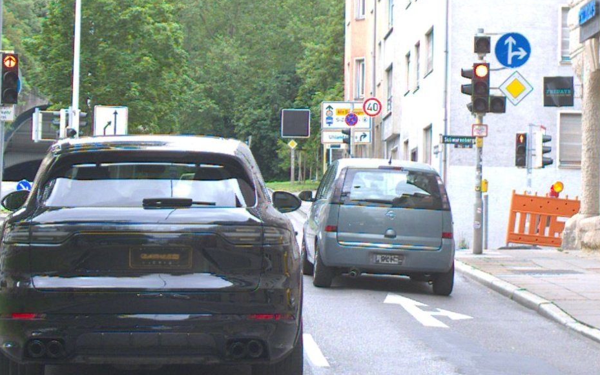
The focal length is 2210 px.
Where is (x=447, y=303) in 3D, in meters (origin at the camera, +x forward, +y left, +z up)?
(24.90, -1.65, -1.29)

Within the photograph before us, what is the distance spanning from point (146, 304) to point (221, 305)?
1.46 feet

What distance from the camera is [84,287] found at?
513 inches

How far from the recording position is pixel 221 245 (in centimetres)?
1305

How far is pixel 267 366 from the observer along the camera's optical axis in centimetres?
1333

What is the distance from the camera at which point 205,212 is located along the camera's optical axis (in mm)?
13167

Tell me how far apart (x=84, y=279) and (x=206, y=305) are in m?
0.74

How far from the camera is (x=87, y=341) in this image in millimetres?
13087

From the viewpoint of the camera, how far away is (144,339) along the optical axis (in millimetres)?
13033

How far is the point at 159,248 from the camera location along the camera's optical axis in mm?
13125

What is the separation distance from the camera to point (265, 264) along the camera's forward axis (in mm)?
13232

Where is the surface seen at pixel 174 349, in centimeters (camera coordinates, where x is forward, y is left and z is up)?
(1313, 74, -96)

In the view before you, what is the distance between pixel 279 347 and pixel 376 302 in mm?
10687

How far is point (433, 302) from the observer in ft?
80.9

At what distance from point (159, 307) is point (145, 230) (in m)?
0.47

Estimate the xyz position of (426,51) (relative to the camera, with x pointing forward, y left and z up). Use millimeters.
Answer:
(69121, -3940, 4225)
